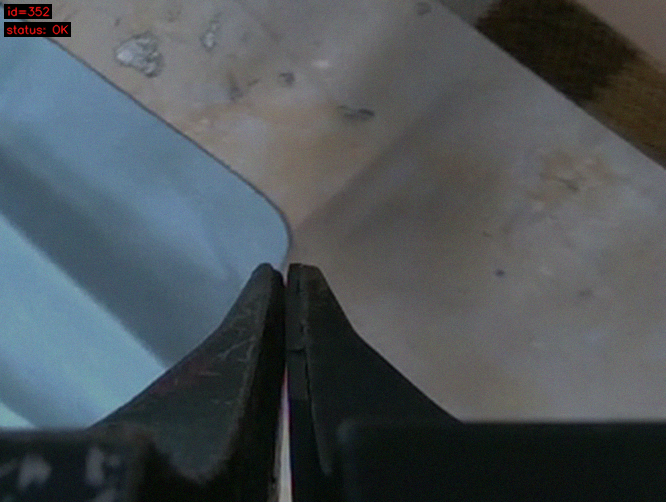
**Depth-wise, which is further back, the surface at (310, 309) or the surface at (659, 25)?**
Farther: the surface at (659, 25)

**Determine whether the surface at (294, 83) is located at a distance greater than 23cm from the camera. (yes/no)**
no

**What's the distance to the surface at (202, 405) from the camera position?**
About 8.5cm from the camera.

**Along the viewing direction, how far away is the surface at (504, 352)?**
It's about 16.3cm away.

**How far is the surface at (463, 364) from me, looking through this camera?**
Estimated at 16.5cm.

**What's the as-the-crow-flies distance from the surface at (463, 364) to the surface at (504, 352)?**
0.9cm

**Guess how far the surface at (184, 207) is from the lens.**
Depth: 16.0cm.

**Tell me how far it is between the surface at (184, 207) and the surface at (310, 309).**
Estimated: 5.3cm.

